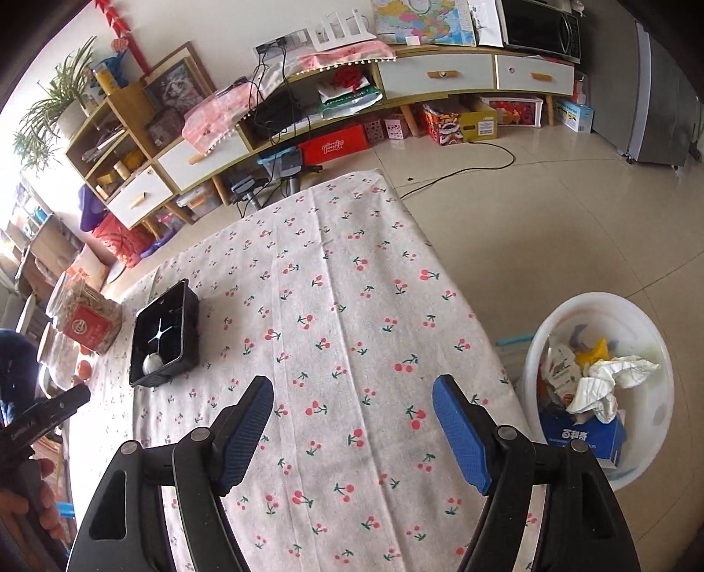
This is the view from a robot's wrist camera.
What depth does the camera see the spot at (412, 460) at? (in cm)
16.5 cm.
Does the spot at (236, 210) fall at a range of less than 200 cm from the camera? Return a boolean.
True
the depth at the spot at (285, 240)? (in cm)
31.2 cm.
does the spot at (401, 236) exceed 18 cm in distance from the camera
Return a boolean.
True
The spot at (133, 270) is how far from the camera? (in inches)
45.1 in.
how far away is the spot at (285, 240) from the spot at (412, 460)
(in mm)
268 mm.
